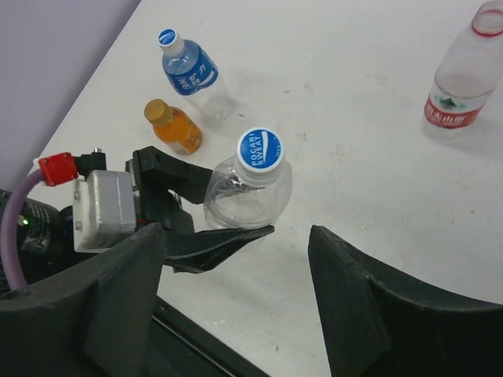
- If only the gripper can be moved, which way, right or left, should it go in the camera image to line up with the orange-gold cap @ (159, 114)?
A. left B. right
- A
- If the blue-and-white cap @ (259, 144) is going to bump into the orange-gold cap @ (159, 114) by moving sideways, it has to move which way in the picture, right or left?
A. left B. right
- A
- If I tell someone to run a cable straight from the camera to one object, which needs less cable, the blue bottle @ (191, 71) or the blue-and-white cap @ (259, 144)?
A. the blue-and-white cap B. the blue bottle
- A
